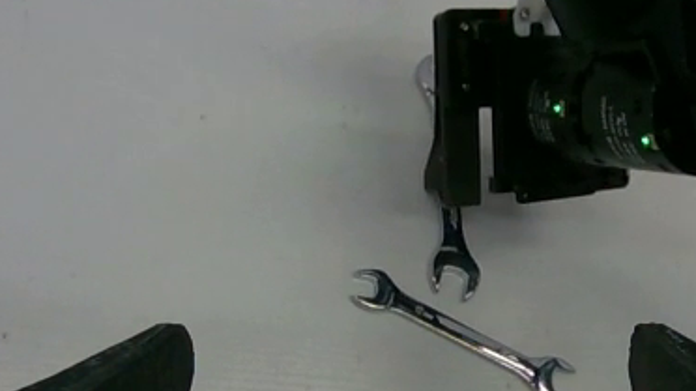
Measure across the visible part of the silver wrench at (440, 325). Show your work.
Actual size ≈ 11.9 cm
Edges: (374, 292), (553, 382)
Apparent size = √((553 - 374)² + (382 - 292)²) = 200 px
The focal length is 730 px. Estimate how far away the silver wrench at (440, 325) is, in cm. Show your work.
Depth = focal length × actual size / apparent size = 730 × 11.9 / 200 = 43.4 cm
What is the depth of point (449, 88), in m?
0.362
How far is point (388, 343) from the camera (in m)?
0.409
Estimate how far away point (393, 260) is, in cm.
42.8
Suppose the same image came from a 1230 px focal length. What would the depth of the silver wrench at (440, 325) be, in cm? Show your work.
Depth = focal length × actual size / apparent size = 1230 × 11.9 / 200 = 73.2 cm
